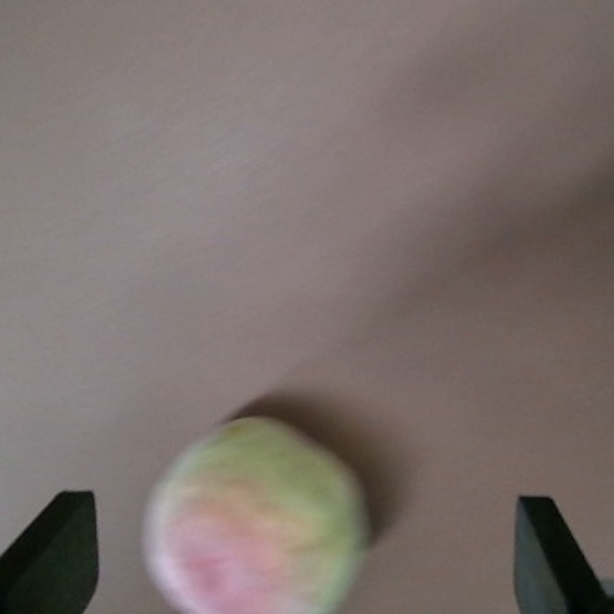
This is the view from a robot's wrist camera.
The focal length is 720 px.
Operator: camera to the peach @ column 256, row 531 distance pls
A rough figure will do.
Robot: approximately 0.24 meters
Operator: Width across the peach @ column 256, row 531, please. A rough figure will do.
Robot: approximately 0.08 meters
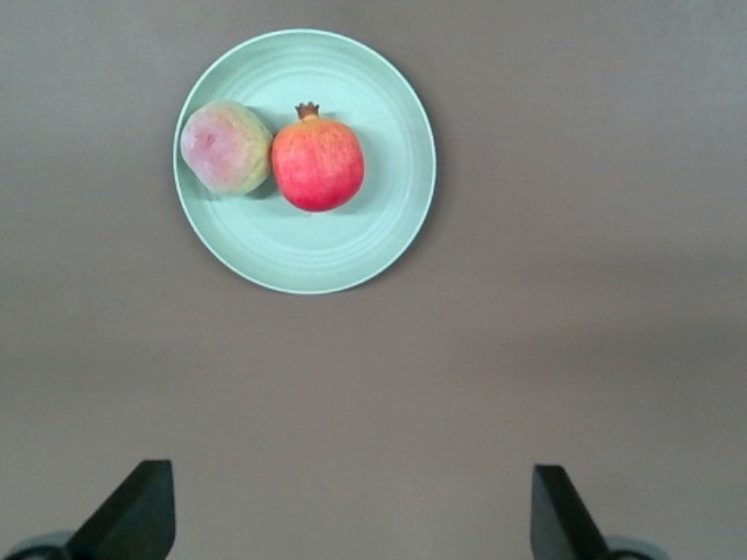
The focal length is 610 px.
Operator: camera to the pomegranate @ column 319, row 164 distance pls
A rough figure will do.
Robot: approximately 0.48 meters
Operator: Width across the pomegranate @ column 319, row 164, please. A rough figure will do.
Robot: approximately 0.08 meters
